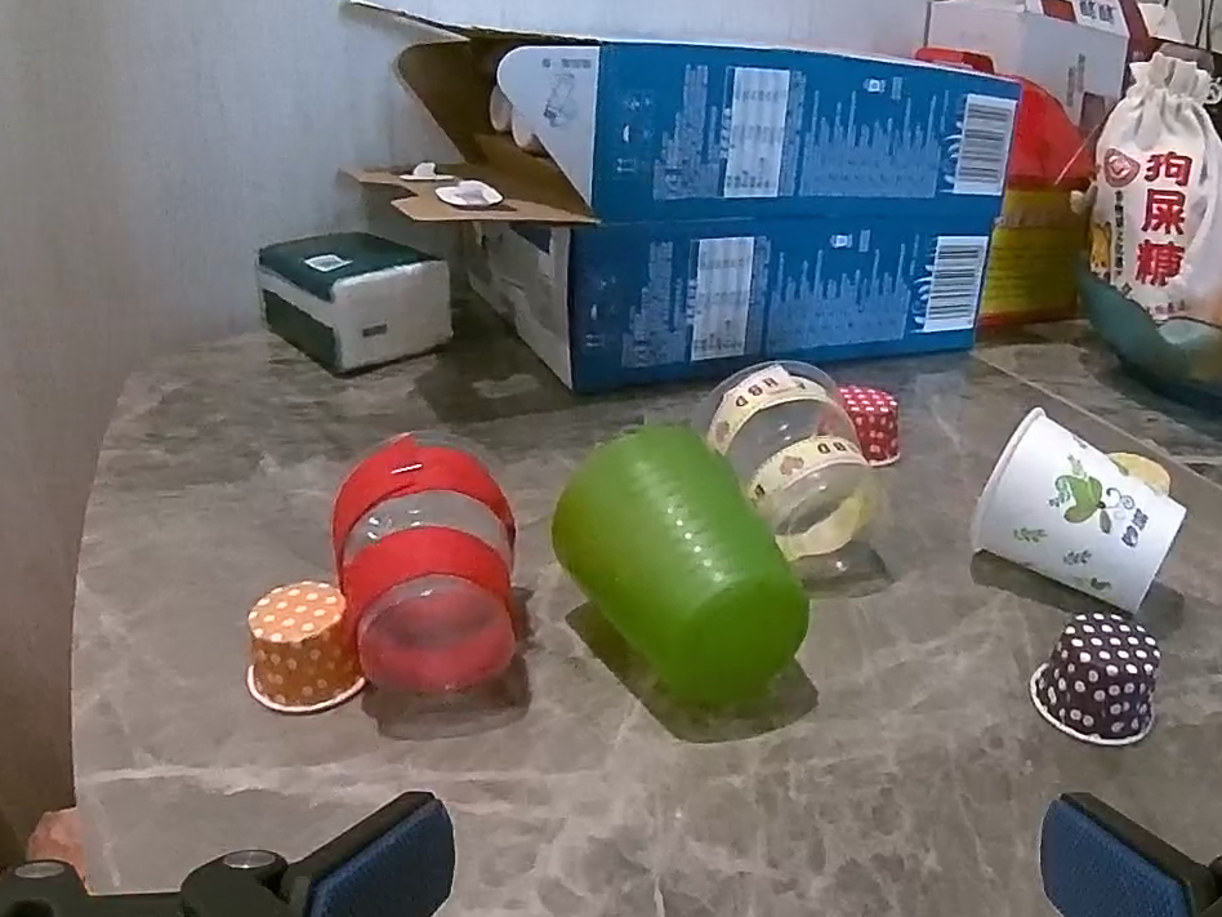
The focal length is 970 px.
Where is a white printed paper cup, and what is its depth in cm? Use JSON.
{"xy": [1076, 525], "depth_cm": 36.6}
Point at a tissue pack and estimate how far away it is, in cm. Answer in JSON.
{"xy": [353, 302], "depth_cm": 52.2}
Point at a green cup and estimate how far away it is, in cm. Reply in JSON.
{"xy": [678, 564], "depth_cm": 29.9}
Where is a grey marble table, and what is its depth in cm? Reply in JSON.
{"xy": [745, 868], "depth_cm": 26.5}
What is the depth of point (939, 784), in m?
0.30
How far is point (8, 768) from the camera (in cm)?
65.1
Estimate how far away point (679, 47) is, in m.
0.44
